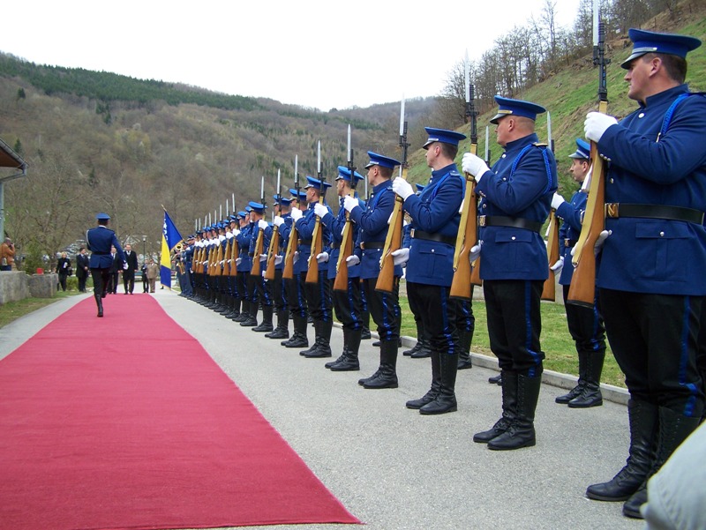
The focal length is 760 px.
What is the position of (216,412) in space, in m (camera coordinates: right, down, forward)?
(-1.05, 1.14, 5.86)

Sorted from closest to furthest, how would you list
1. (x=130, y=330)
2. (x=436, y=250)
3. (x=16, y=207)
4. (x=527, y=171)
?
(x=527, y=171) < (x=436, y=250) < (x=130, y=330) < (x=16, y=207)

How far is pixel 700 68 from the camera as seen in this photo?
2536cm

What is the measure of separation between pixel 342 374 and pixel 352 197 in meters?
1.87

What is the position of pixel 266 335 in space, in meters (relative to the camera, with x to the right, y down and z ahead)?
(-1.34, 1.10, 11.81)

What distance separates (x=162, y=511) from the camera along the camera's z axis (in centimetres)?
353

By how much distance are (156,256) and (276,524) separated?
62002 mm

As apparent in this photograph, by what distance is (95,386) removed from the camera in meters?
6.87

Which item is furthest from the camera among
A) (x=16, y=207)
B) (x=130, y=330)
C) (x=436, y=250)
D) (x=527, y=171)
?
(x=16, y=207)

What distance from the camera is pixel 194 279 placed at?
2462 centimetres

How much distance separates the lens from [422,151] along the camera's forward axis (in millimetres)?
46594

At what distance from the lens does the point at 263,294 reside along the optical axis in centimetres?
1330

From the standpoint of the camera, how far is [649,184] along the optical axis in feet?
12.4

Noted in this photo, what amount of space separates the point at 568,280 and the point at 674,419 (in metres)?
2.98

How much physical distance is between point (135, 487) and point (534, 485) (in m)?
2.09

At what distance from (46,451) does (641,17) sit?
3793cm

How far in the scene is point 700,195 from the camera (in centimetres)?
376

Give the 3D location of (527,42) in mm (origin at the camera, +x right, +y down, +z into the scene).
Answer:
(10817, -13801, 47031)

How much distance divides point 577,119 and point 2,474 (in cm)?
2787

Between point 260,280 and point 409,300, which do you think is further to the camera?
point 260,280

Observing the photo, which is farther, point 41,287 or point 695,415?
point 41,287

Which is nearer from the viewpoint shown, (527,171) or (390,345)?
(527,171)

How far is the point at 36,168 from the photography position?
45.8 meters
